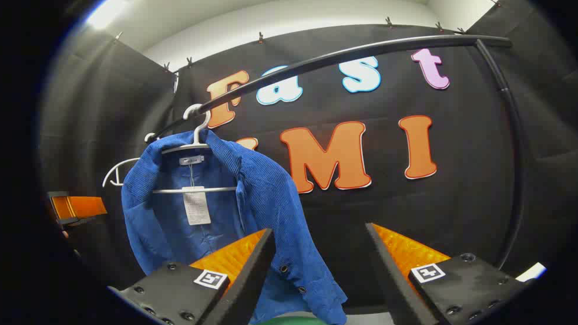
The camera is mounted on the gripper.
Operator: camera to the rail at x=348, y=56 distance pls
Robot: approx. 20.1 cm
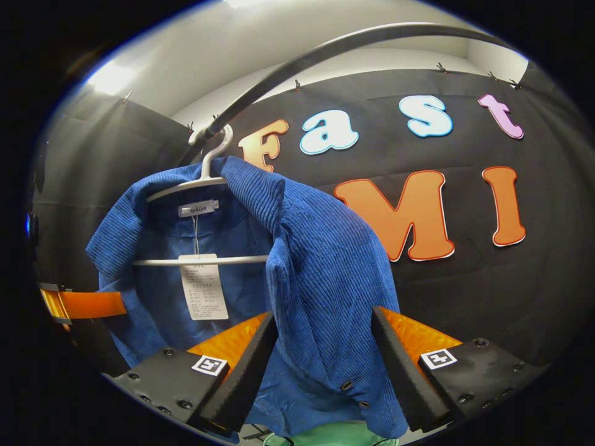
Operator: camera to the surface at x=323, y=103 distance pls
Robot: approx. 73.7 cm
